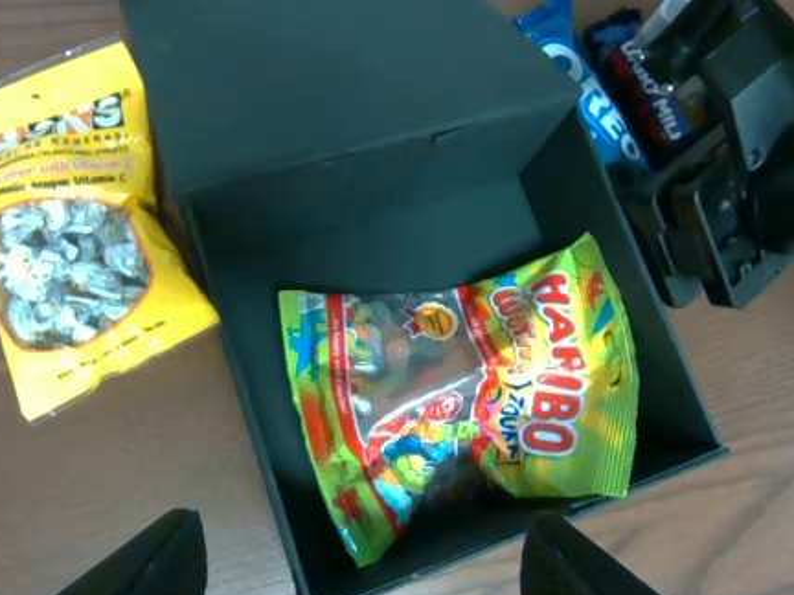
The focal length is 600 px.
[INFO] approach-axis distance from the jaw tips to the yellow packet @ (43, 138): 0.233 m
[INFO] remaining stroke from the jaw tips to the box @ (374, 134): 0.207 m
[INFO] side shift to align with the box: 0.007 m to the right
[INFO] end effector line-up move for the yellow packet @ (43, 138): 0.155 m to the left; 0.029 m up
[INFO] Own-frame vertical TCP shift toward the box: up
